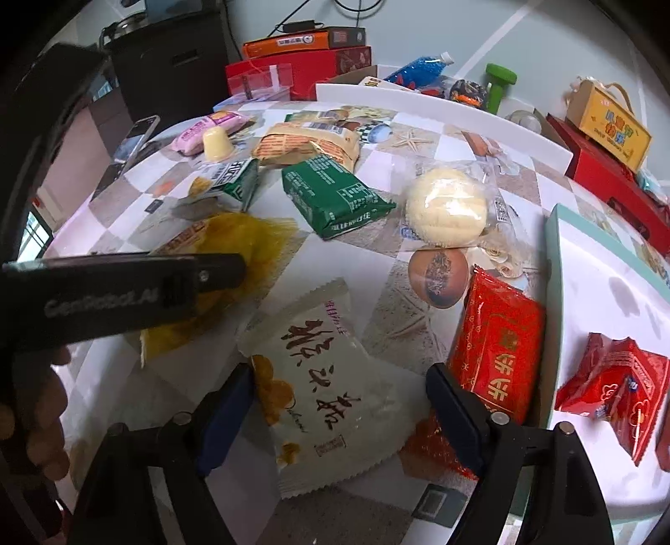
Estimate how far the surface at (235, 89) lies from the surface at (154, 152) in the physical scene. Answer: Approximately 220 mm
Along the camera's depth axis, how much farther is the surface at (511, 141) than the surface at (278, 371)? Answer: Approximately 139 mm
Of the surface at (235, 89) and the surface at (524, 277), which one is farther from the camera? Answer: The surface at (235, 89)
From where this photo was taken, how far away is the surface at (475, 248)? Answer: Approximately 161 mm
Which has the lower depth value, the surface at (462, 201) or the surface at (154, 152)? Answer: The surface at (462, 201)
